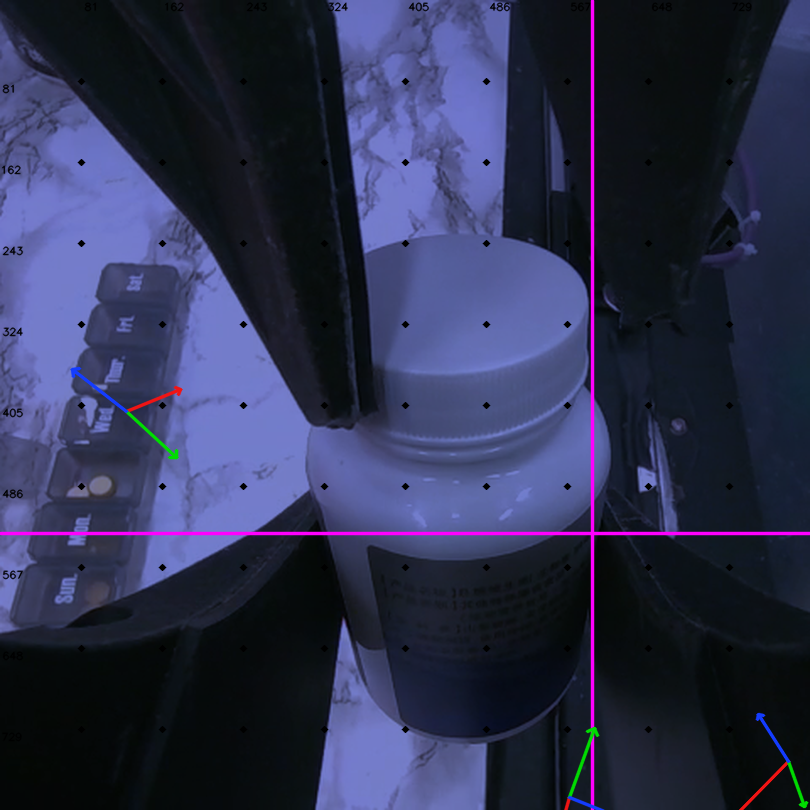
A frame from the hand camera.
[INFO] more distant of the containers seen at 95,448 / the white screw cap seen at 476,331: the containers
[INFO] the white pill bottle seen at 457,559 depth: 3.6 inches
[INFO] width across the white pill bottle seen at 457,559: 1.8 inches
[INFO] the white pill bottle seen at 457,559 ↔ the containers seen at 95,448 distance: 11.5 inches
